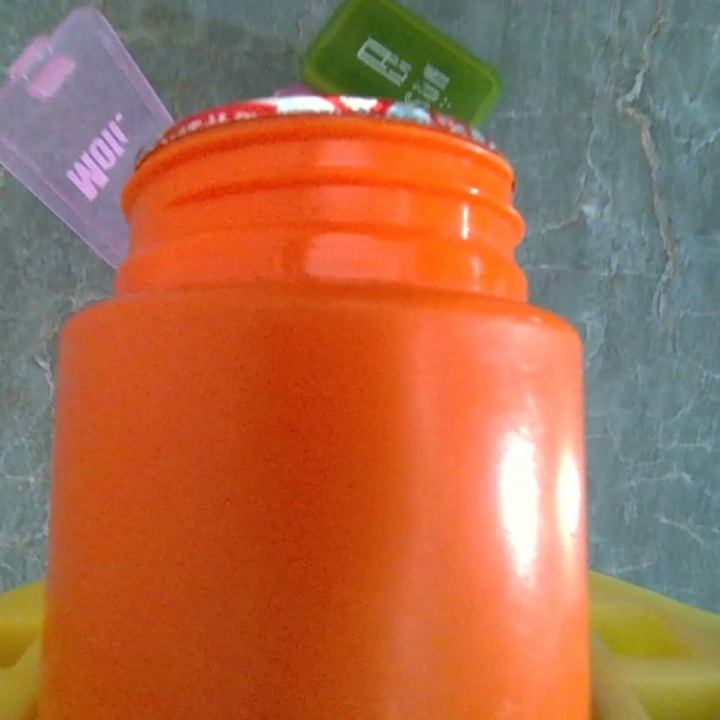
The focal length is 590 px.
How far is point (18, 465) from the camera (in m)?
0.129
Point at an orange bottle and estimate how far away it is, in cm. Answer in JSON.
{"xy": [317, 450], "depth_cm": 4.9}
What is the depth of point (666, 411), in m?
0.151
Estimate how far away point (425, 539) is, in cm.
5.0
